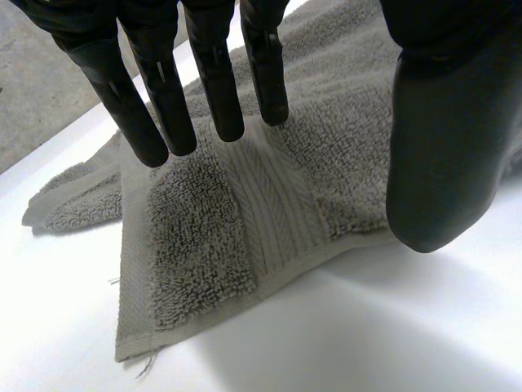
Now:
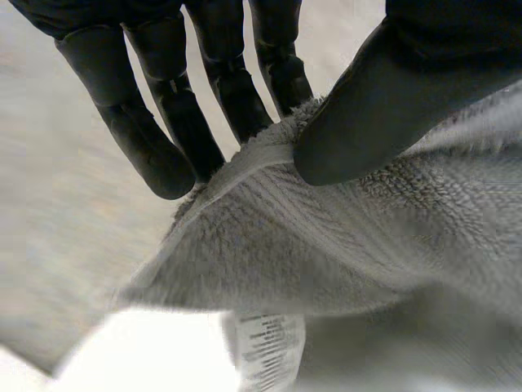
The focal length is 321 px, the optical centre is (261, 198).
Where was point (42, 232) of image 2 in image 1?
out of view
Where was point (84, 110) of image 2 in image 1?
out of view
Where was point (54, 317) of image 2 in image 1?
out of view
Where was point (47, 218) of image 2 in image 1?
out of view
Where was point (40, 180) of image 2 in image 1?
out of view
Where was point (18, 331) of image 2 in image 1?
out of view
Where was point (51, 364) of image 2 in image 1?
out of view
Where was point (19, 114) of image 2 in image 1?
out of view
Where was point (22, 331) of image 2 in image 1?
out of view
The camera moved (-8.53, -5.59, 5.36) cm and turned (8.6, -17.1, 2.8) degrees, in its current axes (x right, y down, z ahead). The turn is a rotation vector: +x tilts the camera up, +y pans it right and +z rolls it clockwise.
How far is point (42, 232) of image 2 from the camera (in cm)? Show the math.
In image 1: out of view, so can't triangulate
Depth ≈ 51.7 cm
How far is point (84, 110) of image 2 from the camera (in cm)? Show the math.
In image 1: out of view, so can't triangulate
Depth ≈ 52.0 cm
